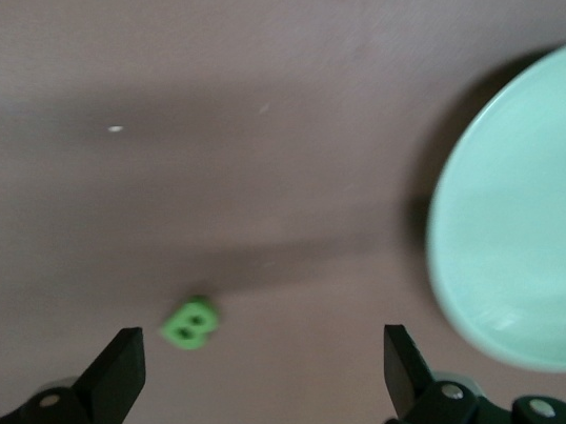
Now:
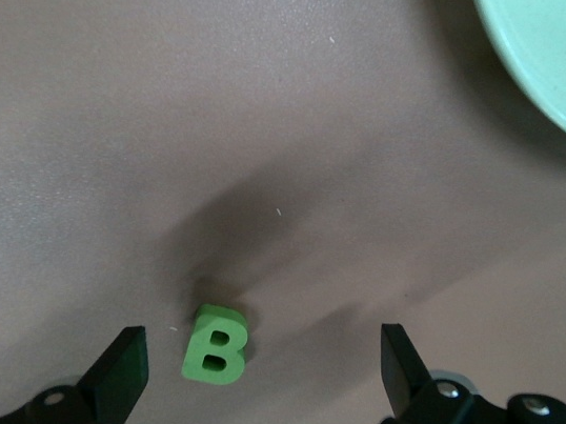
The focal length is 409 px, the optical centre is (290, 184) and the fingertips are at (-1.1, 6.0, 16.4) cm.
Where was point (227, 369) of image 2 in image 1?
[193, 340]
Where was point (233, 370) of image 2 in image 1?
[197, 342]
